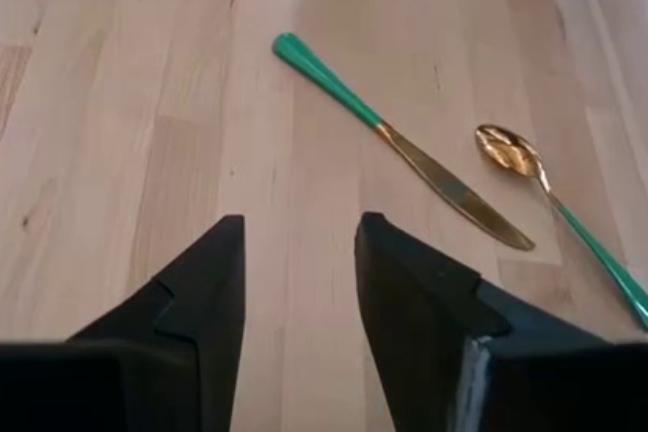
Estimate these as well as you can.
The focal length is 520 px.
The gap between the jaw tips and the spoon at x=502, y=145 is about 31 cm.
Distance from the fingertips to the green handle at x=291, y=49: 29 cm.
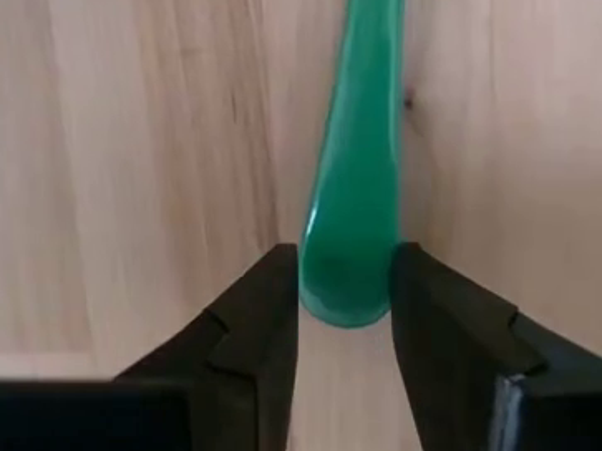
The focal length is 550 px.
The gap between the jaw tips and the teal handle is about 1 cm.
